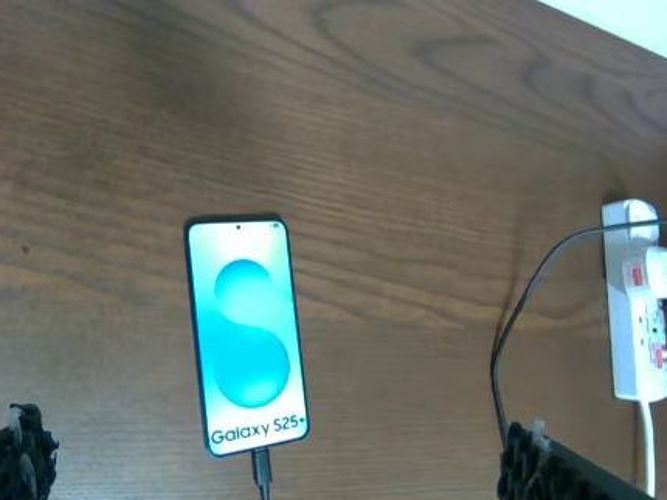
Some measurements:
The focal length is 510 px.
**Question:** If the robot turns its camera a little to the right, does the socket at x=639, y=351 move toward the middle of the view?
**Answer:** Yes.

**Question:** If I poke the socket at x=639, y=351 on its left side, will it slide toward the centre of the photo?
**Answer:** No.

